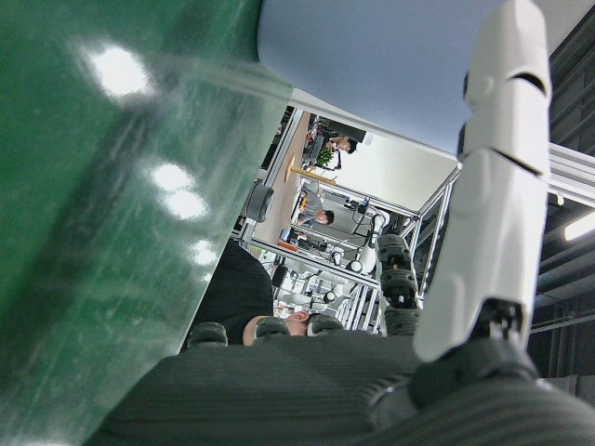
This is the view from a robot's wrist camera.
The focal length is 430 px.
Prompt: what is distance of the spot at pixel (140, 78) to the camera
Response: around 11.3 cm

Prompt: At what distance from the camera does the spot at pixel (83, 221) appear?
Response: around 11.0 cm

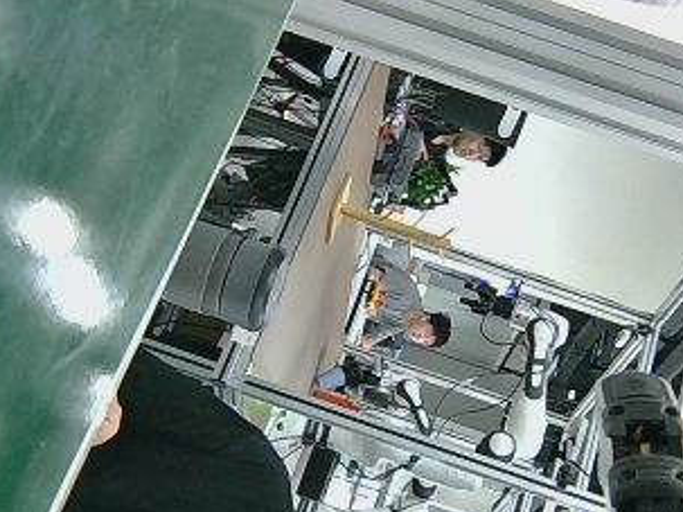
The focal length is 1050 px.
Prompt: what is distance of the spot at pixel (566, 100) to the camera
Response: around 59.8 cm

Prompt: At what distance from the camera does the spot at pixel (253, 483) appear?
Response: around 139.2 cm

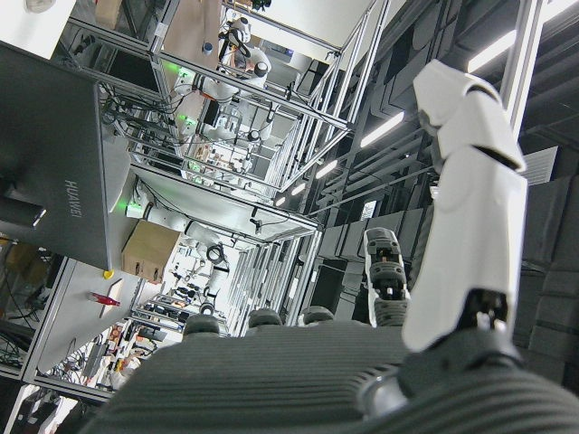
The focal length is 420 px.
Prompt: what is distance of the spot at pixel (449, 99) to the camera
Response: around 12.2 cm

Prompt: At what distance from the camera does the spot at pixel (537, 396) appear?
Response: around 7.0 cm

